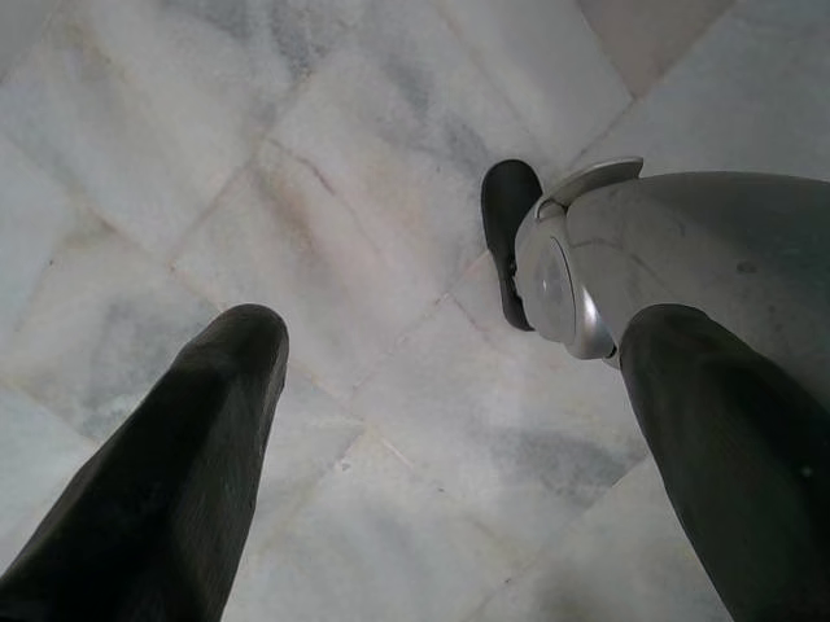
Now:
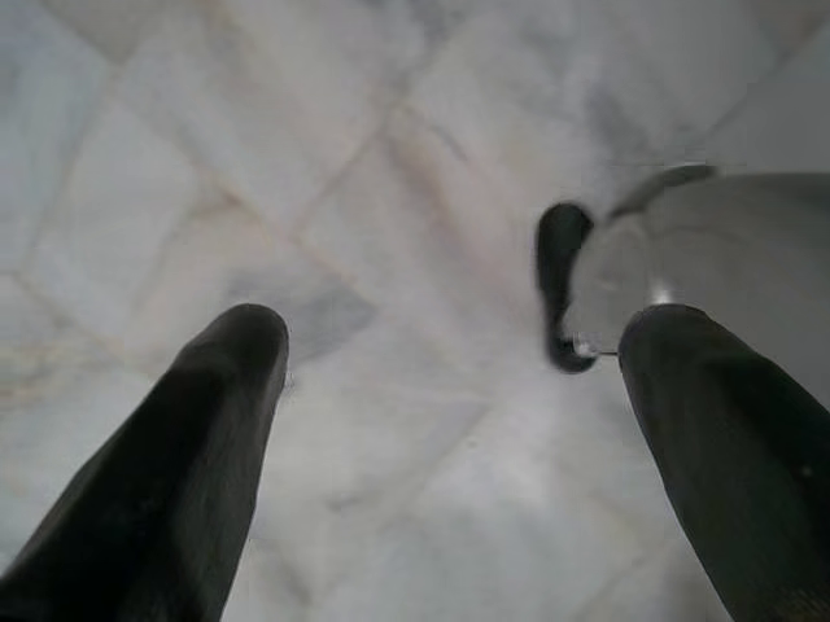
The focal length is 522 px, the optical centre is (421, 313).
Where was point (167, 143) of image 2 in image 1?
[42, 170]
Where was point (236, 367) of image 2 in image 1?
on the gripper
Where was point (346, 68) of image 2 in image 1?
[214, 100]
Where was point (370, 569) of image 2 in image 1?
[253, 587]
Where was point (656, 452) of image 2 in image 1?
on the gripper
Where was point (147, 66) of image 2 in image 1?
[18, 94]
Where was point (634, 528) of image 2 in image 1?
[506, 548]
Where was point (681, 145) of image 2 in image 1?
[540, 179]
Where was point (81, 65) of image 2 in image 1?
out of view
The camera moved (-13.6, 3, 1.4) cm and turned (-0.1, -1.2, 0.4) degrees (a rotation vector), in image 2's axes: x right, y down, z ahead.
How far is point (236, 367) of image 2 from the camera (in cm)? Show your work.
Same point in image 1: it moves with the camera, so can't triangulate
Depth ~ 7.8 cm
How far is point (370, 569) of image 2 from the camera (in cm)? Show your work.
Same point in image 1: (253, 587)
Lens distortion: small
Corrected for the turn = (253, 587) rotated by (0.1, 1.2, -0.4) degrees = (267, 585)
Disparity in x = 267 - 370 = -103 px
Pixels from centre = 267 - 421 = -154 px
Depth = (focal length * move right - pixels from centre * move ahead) / disparity = (522 * (-13.6) - (-154) * 1.4) / (-103) = (-7099.2 - (-215.6)) / (-103) = -6883.6 / (-103) = 66.8 cm
